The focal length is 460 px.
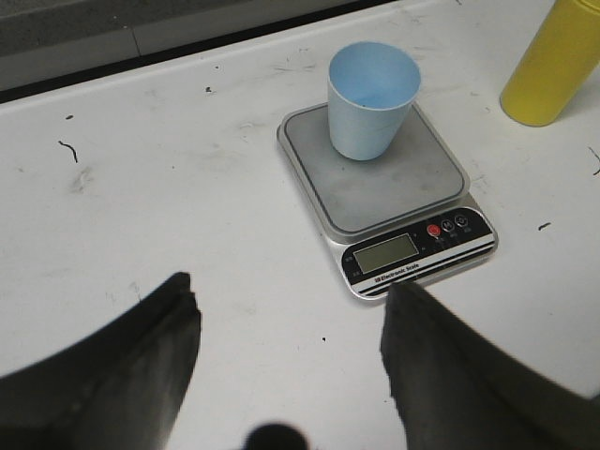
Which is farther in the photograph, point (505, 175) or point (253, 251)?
point (505, 175)

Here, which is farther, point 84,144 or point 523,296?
point 84,144

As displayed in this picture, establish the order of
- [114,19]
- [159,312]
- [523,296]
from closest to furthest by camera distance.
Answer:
1. [159,312]
2. [523,296]
3. [114,19]

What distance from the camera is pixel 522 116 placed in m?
0.505

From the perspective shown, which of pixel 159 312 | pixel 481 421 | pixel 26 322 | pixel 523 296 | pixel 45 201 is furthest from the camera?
pixel 45 201

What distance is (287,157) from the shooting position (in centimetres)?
47.4

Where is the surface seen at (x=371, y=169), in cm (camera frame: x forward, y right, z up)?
(42.4, 6.5, 3.2)

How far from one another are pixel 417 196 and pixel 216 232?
187 millimetres

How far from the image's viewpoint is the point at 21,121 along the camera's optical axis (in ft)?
1.583

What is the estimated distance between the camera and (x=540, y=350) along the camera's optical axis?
0.383 m

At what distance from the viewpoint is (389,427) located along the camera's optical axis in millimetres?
348

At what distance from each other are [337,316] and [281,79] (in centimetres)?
28.2

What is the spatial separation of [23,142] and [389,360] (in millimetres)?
476

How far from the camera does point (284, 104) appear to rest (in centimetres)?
51.0

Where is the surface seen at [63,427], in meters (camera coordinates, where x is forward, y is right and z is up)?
(0.060, -0.031, -0.029)

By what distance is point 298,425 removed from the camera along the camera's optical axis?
34.6cm

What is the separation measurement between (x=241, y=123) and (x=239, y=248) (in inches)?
5.87

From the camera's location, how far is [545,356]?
0.380 meters

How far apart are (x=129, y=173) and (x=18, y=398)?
416mm

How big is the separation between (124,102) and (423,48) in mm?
358

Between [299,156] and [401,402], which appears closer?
[401,402]

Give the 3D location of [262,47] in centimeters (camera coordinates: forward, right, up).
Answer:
(55.4, -4.5, 18.9)

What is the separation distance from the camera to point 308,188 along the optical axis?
41.6 cm
